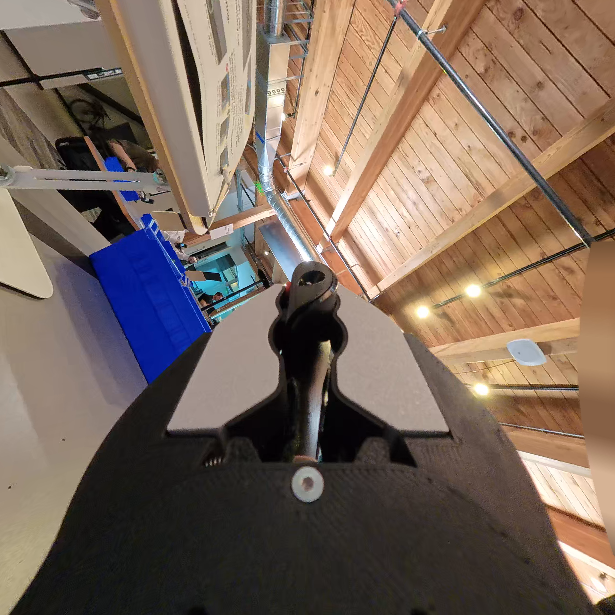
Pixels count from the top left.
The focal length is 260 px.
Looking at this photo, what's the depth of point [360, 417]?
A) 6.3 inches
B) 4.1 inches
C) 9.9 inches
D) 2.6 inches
D
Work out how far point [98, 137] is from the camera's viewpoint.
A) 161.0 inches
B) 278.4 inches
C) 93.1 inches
C
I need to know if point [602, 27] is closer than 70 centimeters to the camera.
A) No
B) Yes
A
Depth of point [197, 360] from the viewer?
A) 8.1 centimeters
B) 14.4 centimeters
A
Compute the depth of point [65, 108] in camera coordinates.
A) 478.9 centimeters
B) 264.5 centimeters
A
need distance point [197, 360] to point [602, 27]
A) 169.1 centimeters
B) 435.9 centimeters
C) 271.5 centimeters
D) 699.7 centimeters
C
